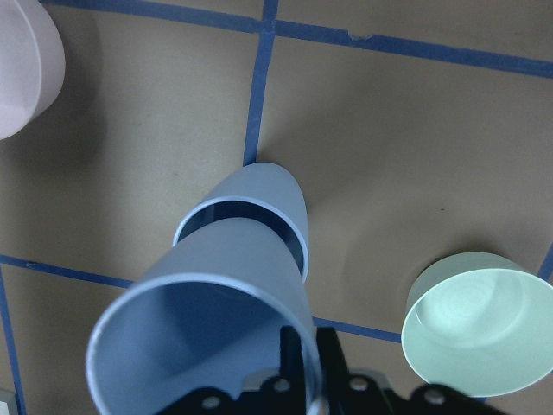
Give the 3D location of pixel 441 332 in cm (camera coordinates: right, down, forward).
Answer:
(14.2, 10.8, 34.9)

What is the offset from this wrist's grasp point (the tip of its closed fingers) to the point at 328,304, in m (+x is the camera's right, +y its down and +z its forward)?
(0.033, 0.028, 0.196)

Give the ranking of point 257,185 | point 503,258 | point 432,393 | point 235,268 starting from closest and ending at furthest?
point 432,393, point 235,268, point 257,185, point 503,258

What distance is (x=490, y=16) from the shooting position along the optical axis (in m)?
0.253

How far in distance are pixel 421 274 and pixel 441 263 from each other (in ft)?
0.063

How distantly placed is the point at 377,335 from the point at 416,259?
8.5 centimetres

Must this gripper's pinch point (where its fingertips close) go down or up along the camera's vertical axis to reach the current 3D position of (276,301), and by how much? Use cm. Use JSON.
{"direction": "up", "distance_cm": 2.7}

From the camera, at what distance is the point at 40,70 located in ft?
0.849

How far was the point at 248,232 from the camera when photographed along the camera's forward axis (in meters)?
0.180

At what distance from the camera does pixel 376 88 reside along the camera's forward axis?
279mm

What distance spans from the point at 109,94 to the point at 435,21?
0.238m

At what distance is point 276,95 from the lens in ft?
0.953

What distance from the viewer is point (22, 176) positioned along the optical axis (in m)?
0.346

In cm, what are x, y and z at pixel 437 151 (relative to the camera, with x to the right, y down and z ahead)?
(11.5, -4.0, 29.1)

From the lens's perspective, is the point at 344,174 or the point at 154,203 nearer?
the point at 344,174

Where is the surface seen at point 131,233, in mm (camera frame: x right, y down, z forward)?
(-129, 22, 354)

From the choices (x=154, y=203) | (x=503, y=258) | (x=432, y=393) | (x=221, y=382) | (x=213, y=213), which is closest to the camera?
(x=432, y=393)

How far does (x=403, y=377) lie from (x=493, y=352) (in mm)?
85

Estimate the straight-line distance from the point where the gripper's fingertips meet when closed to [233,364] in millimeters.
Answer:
48

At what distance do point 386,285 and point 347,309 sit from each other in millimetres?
41

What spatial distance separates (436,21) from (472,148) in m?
0.090

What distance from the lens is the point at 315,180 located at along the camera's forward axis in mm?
312

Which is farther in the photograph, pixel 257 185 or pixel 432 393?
pixel 257 185

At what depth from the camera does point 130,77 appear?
11.77 inches

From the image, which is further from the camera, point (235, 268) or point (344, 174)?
point (344, 174)

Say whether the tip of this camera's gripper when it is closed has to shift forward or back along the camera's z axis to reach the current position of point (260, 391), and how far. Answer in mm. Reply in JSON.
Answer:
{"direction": "back", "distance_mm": 48}

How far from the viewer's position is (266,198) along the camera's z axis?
21.9cm
